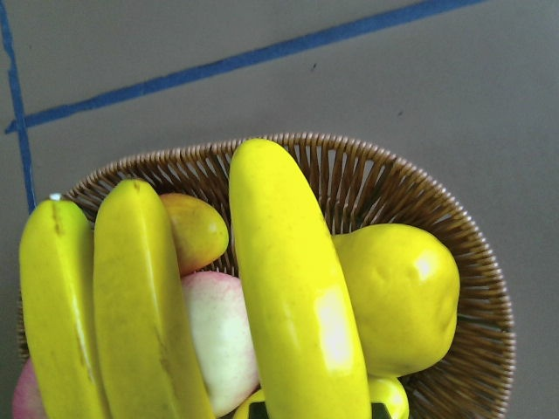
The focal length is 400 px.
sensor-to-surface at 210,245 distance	24.1 centimetres.
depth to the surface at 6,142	33.5 centimetres.
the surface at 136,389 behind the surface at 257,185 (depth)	3.0 centimetres.
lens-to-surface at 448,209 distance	21.4 centimetres.
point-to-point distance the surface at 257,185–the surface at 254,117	14.1 centimetres.
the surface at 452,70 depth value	25.1 centimetres.
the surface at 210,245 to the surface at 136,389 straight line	8.7 centimetres.
